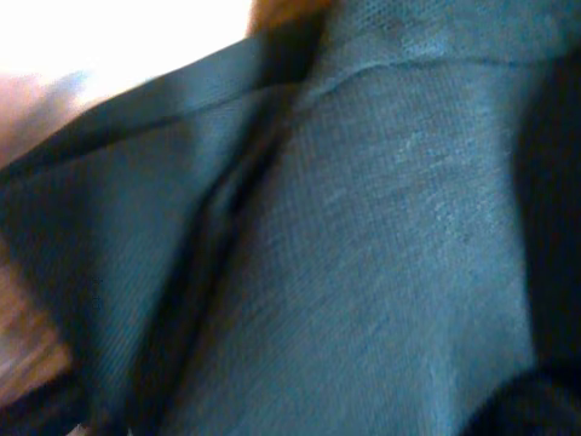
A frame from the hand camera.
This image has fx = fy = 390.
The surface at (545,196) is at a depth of 12 cm.
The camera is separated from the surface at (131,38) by 8 cm.
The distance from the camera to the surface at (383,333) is 8 cm.
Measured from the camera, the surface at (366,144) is 9 cm away.
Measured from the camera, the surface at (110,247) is 8 cm away.
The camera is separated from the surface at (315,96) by 9 cm.
